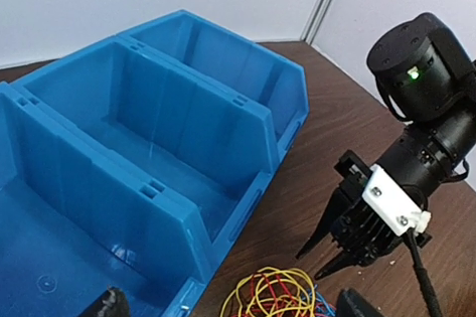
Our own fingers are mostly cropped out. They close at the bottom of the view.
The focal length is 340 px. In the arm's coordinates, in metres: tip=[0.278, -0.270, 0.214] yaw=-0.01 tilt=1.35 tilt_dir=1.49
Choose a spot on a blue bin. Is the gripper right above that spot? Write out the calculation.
Blue bin: at (117, 168)
Spot straight below the gripper: below the image
Gap right in the image ≈ -0.059 m
Gap up in the image ≈ 0.124 m
Image right, in the arm's axes = (cos(yaw), sin(yaw)) = (cos(-0.01), sin(-0.01)) = (1.000, -0.010)
Image up, in the arm's axes = (-sin(yaw), cos(yaw)) = (0.010, 1.000)
Move = gap right × image right + gap up × image up = -0.059 × (1.000, -0.010) + 0.124 × (0.010, 1.000) = (-0.058, 0.125) m
Goal = tip + move = (0.278, -0.270) + (-0.058, 0.125) = (0.220, -0.145) m
Distance to move = √((-0.058)² + 0.125²) = 0.138 m
Lined up (within 0.02 m)? 0.138 ≥ 0.02, so no
